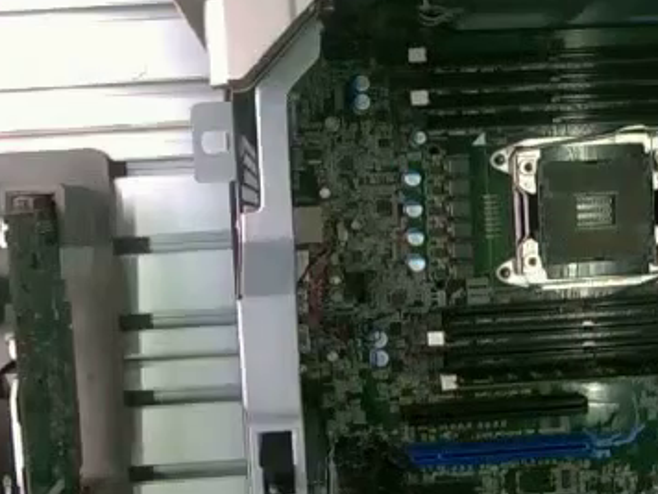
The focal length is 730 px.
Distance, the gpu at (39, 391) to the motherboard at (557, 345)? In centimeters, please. 24.4cm.
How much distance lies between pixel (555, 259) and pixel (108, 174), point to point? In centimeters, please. 23.0cm.
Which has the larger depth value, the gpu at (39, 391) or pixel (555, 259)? Pixel (555, 259).
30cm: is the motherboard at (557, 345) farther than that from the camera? Yep.
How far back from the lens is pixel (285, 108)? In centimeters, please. 22.4cm.
